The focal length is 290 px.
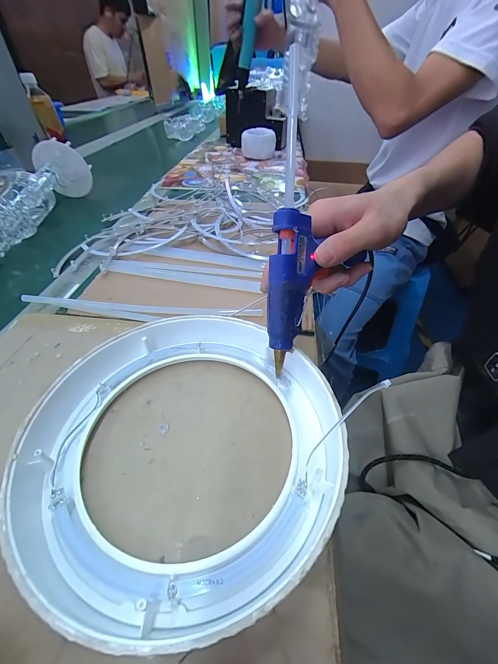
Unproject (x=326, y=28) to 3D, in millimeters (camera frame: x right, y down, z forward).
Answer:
(158, -616, 580)

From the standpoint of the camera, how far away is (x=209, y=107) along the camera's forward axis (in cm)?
140.1

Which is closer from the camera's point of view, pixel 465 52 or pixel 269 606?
pixel 269 606

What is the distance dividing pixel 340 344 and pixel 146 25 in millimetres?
1723

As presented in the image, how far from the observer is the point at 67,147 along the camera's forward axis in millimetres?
546

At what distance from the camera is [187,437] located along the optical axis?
0.733 feet

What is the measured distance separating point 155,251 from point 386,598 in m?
0.452

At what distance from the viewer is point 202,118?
1.313 meters

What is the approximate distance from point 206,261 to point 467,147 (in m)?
0.339

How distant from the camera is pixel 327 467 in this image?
19.9 centimetres

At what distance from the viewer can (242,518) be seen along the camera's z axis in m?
0.185

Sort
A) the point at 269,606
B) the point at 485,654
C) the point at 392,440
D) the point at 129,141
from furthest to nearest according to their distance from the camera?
the point at 129,141 > the point at 392,440 > the point at 485,654 > the point at 269,606

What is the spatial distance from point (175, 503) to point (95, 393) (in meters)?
0.110

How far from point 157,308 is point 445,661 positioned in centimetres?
38.8

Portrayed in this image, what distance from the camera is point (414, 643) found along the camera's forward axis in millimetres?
220

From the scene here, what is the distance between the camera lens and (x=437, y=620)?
0.216 meters

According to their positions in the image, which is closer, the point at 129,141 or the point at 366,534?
the point at 366,534

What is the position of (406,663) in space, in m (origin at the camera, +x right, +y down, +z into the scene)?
(0.123, 0.259, 0.223)

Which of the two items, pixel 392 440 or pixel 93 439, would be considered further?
pixel 392 440

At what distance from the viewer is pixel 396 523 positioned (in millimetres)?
259

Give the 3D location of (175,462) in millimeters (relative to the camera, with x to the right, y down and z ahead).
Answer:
(-54, 96, 209)

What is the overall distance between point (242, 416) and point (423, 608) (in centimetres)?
19.8

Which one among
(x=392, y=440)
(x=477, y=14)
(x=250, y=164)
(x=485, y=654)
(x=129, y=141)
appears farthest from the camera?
(x=129, y=141)
